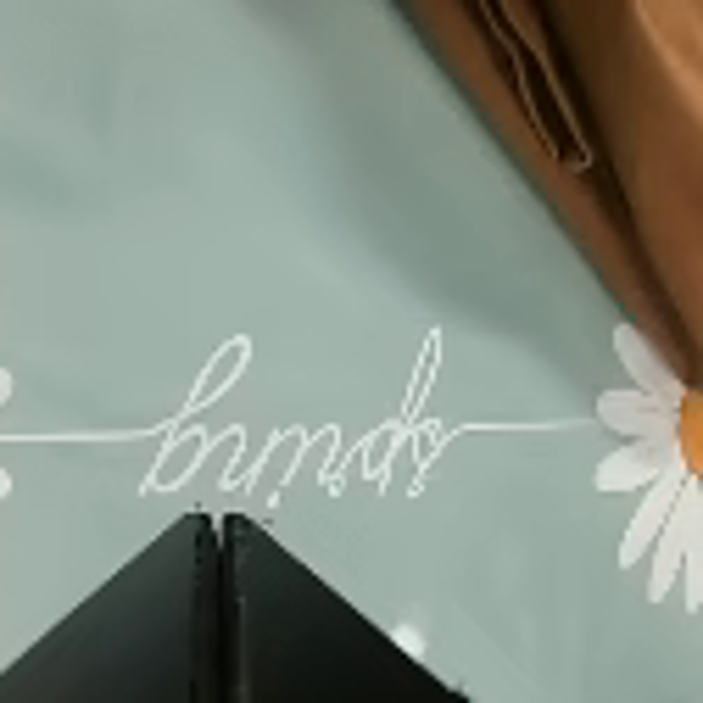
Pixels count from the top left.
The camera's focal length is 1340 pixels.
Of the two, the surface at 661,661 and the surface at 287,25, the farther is the surface at 661,661.
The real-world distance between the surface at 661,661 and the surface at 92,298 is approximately 24 cm.
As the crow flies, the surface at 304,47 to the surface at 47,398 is 11 cm.
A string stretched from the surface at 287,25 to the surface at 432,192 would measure 6 cm.
